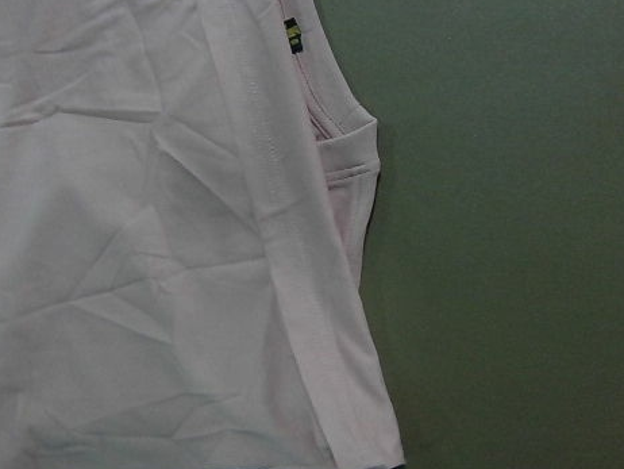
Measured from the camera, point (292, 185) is 31.8 cm away.
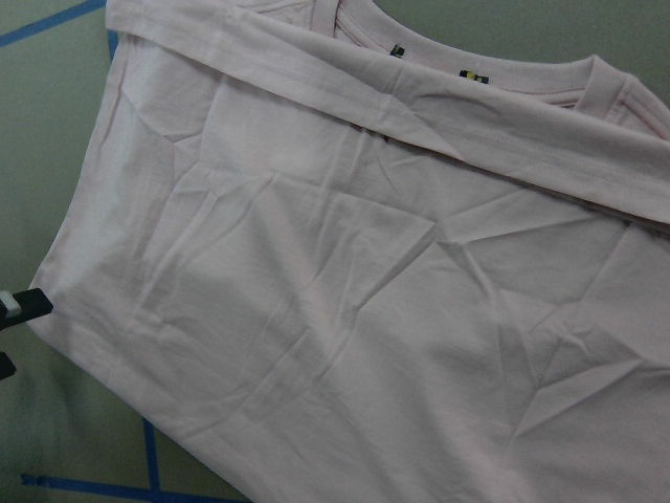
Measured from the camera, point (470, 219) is 28.2 cm away.
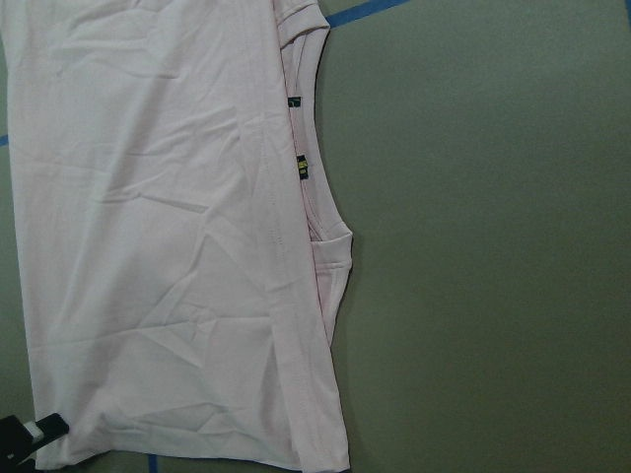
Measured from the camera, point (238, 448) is 35.1 cm away.
